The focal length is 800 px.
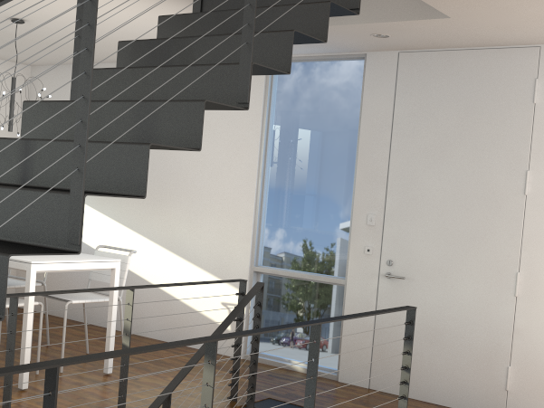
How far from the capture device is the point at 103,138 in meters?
2.88

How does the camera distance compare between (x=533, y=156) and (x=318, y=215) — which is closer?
(x=533, y=156)

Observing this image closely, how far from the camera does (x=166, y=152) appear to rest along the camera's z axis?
6.29 meters

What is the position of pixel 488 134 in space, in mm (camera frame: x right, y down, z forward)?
(1290, -415, 4862)

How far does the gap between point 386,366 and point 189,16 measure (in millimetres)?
2676

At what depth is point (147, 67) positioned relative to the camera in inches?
122

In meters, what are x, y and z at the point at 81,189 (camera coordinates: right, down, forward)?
(-0.53, -0.04, 2.21)

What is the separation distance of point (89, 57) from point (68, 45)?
13.1 feet

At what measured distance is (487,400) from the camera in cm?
480

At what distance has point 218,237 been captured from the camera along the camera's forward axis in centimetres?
597

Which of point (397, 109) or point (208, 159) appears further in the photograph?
point (208, 159)

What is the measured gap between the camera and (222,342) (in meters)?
5.92

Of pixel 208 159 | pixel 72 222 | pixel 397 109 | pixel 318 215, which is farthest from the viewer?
pixel 208 159

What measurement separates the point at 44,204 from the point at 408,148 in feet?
10.6

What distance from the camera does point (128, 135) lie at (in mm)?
2806

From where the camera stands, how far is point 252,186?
582cm

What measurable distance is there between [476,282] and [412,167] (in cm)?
82

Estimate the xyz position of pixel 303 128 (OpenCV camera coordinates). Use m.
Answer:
(0.22, -0.53, 5.67)

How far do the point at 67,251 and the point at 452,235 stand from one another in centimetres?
321

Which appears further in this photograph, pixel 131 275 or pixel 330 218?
pixel 131 275

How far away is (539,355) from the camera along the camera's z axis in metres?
4.64

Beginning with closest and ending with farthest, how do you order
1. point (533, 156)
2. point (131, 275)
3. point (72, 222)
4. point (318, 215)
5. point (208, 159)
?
point (72, 222) → point (533, 156) → point (318, 215) → point (208, 159) → point (131, 275)

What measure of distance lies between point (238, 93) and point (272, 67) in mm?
290
